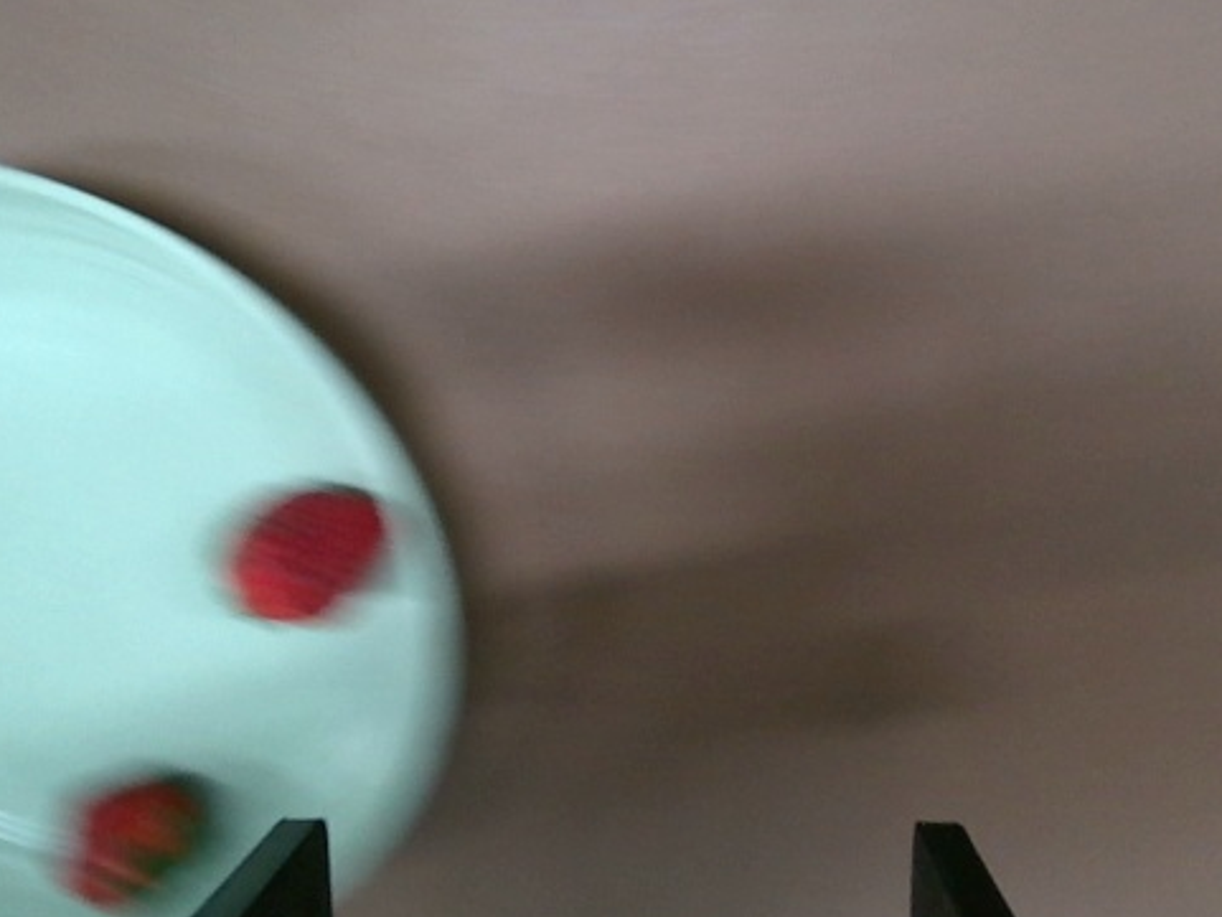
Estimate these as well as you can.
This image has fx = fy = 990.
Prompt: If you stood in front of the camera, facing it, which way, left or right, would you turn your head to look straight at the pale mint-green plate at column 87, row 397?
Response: Right

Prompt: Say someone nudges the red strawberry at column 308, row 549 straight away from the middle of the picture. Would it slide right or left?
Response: Left

